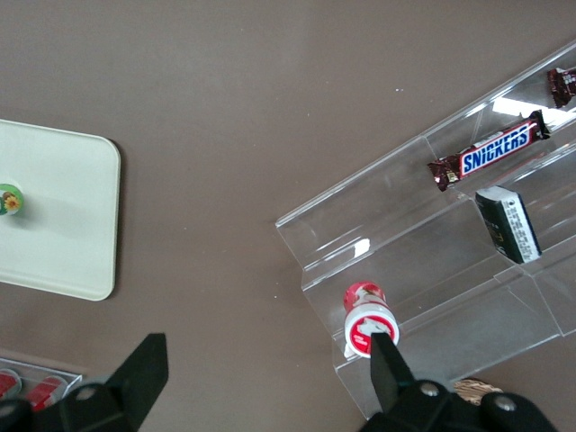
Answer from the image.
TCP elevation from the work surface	36 cm
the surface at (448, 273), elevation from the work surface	6 cm
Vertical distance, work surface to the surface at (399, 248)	8 cm
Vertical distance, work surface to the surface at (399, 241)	8 cm
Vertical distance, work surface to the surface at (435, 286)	7 cm
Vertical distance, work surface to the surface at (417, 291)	7 cm
